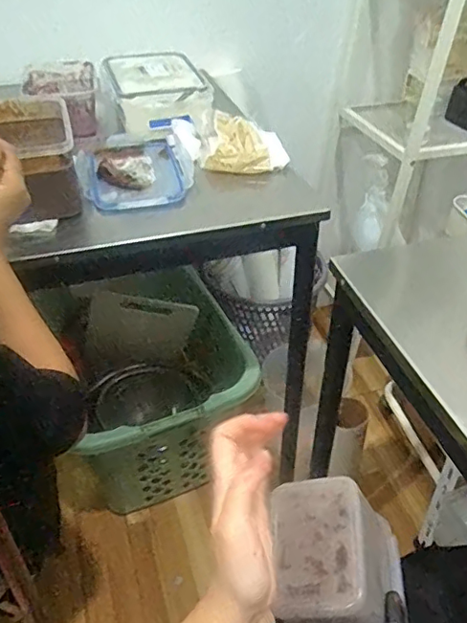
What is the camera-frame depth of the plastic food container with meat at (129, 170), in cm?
83.0
